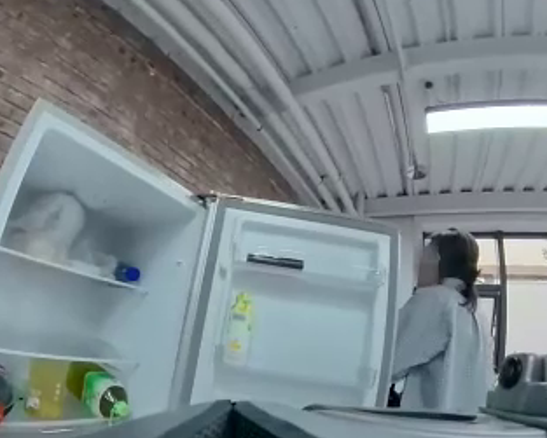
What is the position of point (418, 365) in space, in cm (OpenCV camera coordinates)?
(42.3, 39.0, 63.3)

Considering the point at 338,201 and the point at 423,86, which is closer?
the point at 423,86

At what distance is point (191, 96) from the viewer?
5.224 feet

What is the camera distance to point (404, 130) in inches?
95.00

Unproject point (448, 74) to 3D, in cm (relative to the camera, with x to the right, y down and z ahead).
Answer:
(115.3, -98.9, 157.5)

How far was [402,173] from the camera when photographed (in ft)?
9.882

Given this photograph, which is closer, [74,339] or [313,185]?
[74,339]

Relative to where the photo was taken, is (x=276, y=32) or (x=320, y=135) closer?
(x=276, y=32)

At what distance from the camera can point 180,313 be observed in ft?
1.973

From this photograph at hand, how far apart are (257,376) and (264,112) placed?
67.84 inches

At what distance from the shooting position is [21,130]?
1.113 ft

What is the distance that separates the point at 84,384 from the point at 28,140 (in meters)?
0.633

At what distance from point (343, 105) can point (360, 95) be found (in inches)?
6.86

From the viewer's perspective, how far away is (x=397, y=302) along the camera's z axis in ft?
2.029

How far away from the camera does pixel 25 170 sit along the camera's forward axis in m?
0.345

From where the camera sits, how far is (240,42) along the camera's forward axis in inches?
53.42

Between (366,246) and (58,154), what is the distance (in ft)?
2.428

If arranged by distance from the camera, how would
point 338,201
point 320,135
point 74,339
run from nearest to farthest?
point 74,339
point 320,135
point 338,201

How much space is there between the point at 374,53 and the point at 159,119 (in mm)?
1551

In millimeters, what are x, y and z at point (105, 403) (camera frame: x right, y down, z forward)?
(-417, 454, 471)

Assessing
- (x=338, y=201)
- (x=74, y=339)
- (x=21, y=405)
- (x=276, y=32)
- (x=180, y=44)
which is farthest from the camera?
(x=338, y=201)

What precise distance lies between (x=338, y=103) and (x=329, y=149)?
0.541 meters

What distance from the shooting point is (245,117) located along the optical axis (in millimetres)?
1912
